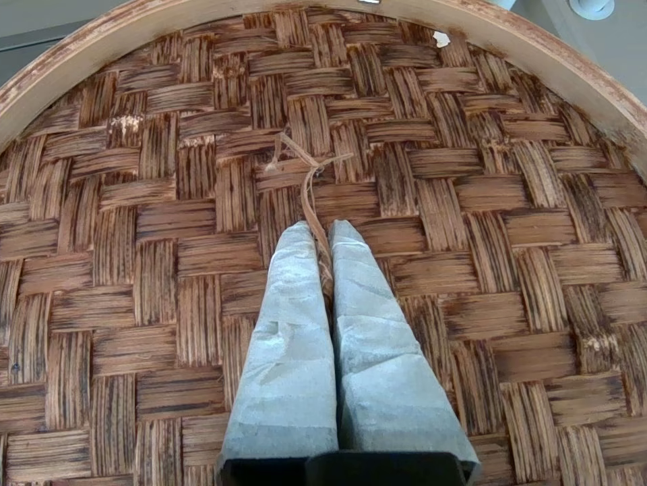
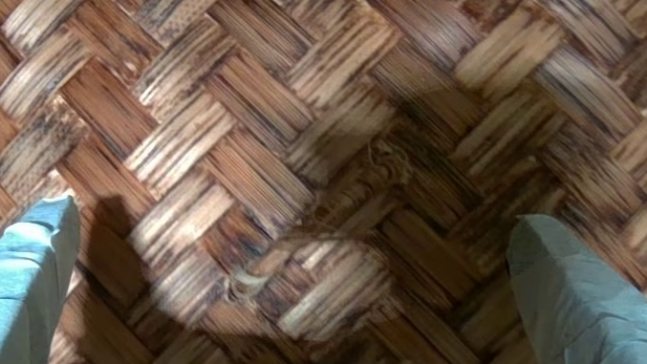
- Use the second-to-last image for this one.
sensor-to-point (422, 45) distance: 0.165 metres.
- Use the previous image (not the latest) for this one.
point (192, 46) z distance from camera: 0.163 metres.
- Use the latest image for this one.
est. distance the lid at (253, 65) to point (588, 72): 0.081 metres.
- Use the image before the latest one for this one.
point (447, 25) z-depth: 0.165 metres.
